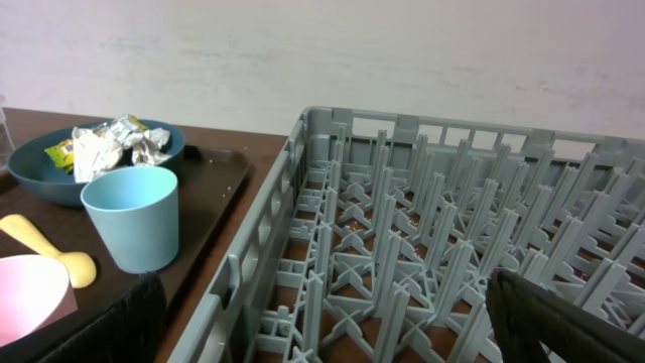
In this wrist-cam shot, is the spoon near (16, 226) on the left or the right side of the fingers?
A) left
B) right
A
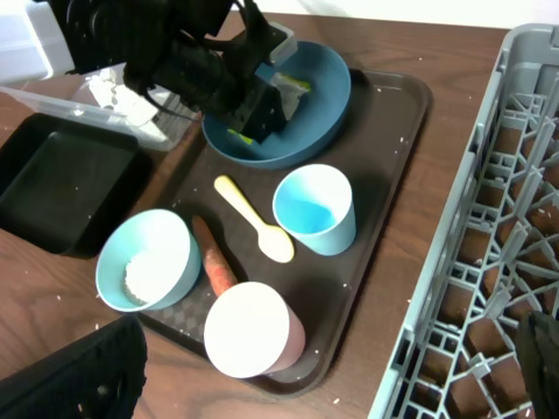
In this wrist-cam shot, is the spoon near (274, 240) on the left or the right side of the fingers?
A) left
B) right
A
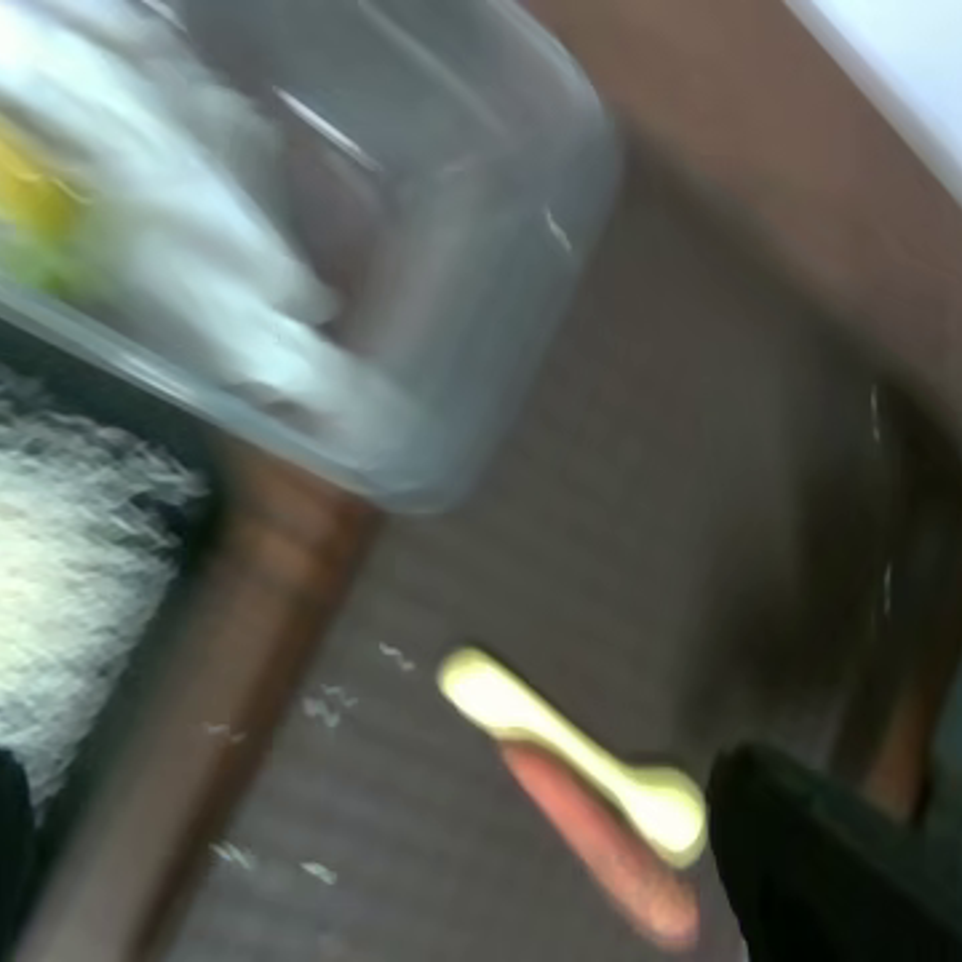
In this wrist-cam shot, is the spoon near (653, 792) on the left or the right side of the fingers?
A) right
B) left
A
